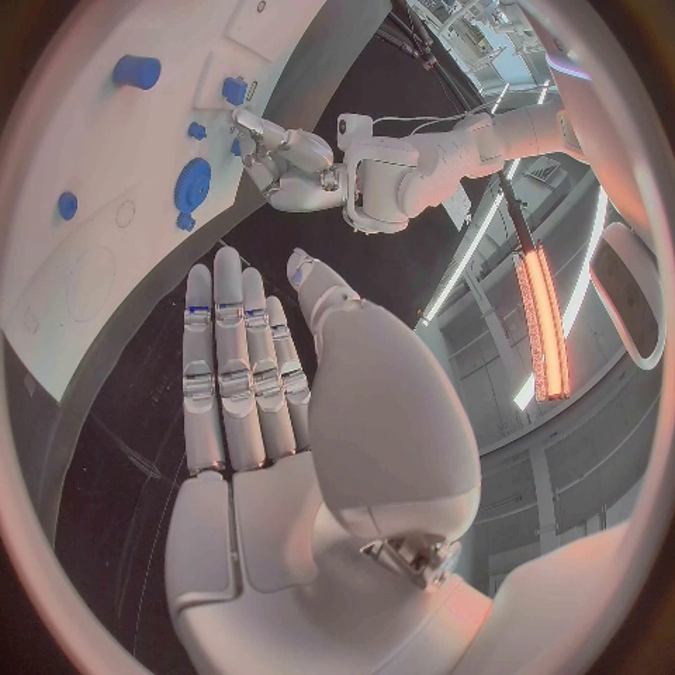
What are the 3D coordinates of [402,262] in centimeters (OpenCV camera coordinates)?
(43.2, -36.1, 106.2)

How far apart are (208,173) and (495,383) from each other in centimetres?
336.4

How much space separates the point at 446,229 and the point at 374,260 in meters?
0.525

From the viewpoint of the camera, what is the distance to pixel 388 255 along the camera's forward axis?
103.9cm

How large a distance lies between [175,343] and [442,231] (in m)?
1.490

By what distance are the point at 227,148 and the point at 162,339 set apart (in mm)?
667

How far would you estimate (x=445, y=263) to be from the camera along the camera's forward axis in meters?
1.084

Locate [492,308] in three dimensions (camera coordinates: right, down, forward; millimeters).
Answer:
(2184, -308, 2003)

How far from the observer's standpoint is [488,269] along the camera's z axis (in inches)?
94.33

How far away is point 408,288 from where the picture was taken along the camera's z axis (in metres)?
1.128

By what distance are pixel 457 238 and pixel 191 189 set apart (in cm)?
138.3

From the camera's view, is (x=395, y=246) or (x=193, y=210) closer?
(x=193, y=210)

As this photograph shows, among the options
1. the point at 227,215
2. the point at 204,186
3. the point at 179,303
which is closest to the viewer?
the point at 204,186

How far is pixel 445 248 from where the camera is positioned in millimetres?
1048

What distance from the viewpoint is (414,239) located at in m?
1.015

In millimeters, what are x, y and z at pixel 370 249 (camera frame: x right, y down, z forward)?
(221, -393, 1007)

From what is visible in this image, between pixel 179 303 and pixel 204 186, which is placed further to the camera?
pixel 179 303

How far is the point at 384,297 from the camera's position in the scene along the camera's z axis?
3.730 feet

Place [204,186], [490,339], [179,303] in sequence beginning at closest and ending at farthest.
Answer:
[204,186], [179,303], [490,339]

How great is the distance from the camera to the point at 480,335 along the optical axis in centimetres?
233.7

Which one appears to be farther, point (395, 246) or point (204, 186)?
point (395, 246)

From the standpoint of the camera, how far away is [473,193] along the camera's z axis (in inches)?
37.54

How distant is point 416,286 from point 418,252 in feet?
0.571
